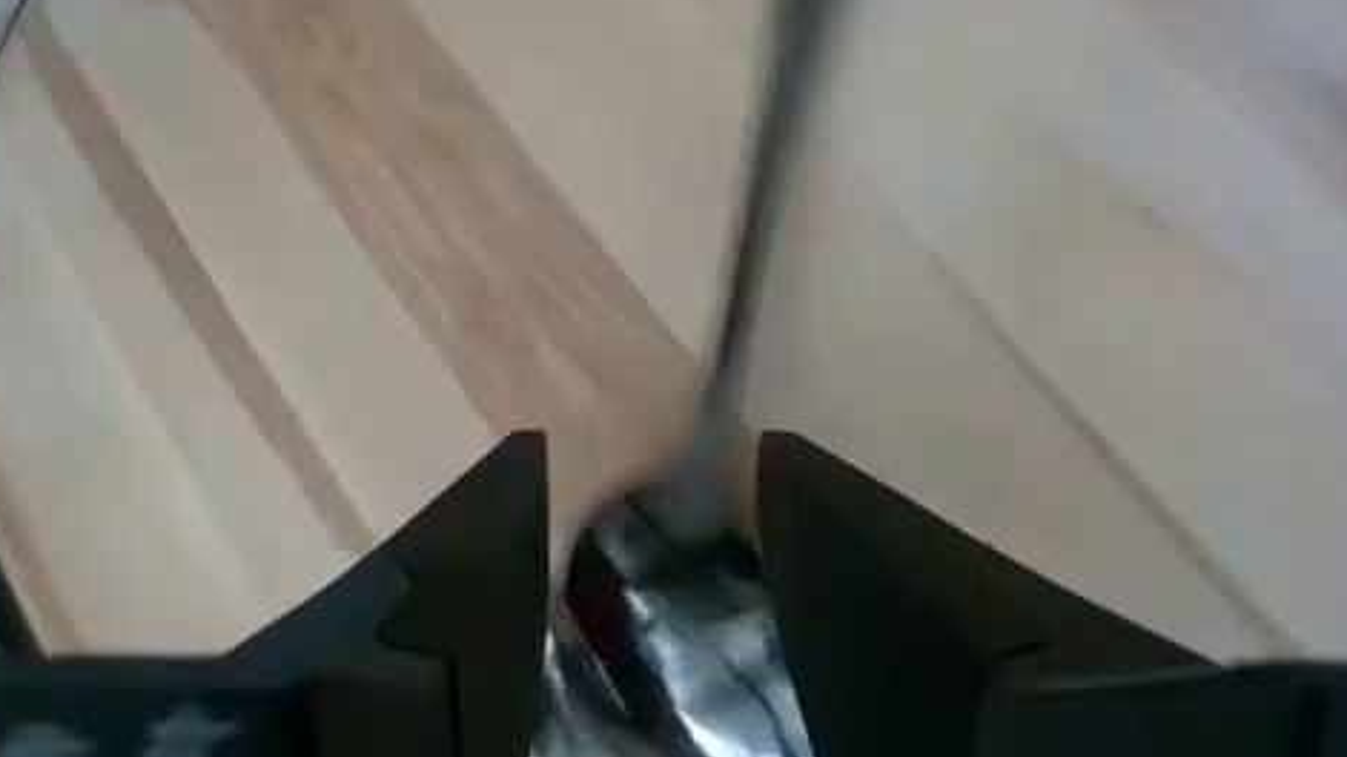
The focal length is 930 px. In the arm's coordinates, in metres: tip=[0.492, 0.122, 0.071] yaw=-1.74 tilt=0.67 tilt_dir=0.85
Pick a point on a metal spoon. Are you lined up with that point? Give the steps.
Metal spoon: at (677, 569)
Going straight down, the gripper lands at: (835, 416)
Gap right in the picture ≈ -0.028 m
Gap up in the picture ≈ -0.031 m
Picture right, in the arm's axes = (cos(yaw), sin(yaw)) = (cos(-1.74), sin(-1.74)) = (-0.168, -0.986)
Picture up, in the arm's axes = (-sin(yaw), cos(yaw)) = (0.986, -0.168)
Move = gap right × picture right + gap up × picture up = -0.028 × (-0.168, -0.986) + (-0.031) × (0.986, -0.168) = (-0.026, 0.033) m
Goal = tip + move = (0.492, 0.122) + (-0.026, 0.033) = (0.466, 0.155) m
Length of the move = √((-0.026)² + 0.033²) = 0.042 m
Lined up (within 0.02 m)? 0.042 ≥ 0.02, so no
